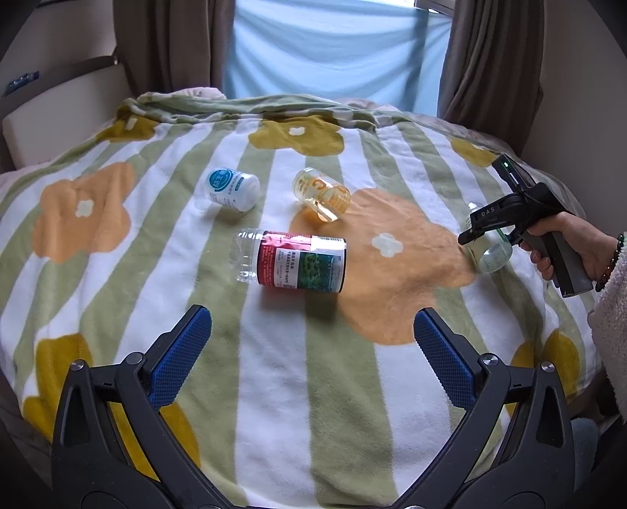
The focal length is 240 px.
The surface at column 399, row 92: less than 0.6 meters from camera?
No.
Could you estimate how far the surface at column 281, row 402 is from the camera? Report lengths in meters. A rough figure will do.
Approximately 0.18 meters.
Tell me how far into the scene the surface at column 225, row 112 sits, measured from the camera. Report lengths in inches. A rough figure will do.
Approximately 25 inches.
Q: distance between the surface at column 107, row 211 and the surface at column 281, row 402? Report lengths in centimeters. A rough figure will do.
Approximately 40 centimeters.
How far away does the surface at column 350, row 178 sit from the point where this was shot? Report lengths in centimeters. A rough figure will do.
Approximately 47 centimeters.
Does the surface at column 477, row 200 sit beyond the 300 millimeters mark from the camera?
Yes.
